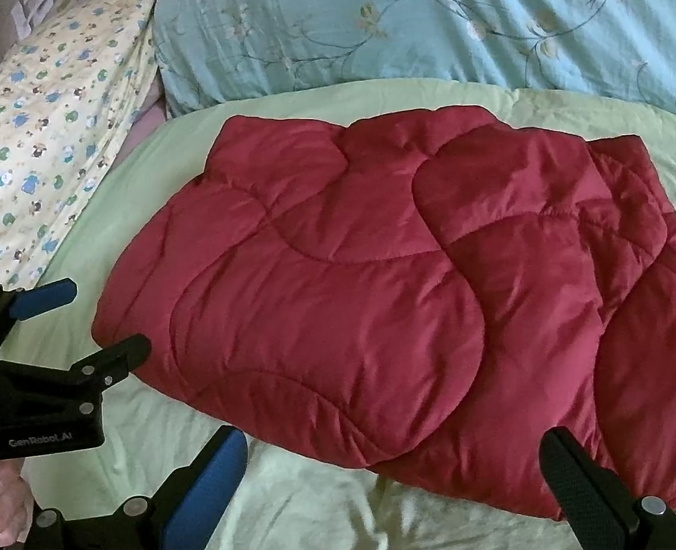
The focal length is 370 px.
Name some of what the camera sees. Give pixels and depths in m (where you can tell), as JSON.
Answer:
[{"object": "rolled light blue floral duvet", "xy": [502, 16], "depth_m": 0.366}, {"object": "yellow patterned pillow", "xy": [31, 135]}]

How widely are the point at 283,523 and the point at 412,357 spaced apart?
0.15m

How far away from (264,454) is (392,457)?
110 millimetres

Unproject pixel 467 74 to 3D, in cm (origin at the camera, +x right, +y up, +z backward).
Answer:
(17.5, 30.1, -45.5)

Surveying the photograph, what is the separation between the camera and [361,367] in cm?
17.2

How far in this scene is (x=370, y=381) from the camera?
0.17 metres

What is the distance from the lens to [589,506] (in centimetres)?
5.7

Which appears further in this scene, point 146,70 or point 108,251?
point 146,70

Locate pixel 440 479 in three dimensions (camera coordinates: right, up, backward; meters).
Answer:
(0.046, -0.095, -0.148)

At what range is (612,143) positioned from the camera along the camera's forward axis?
0.23 m

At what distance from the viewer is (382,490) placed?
0.20 meters

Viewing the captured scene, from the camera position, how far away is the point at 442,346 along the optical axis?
16.2 centimetres

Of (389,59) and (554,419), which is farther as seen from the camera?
(389,59)

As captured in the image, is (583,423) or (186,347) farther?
(186,347)

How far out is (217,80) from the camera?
0.63 meters

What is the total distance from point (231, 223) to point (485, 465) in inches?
9.40

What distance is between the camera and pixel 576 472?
66mm

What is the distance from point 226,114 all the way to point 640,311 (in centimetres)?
69.7
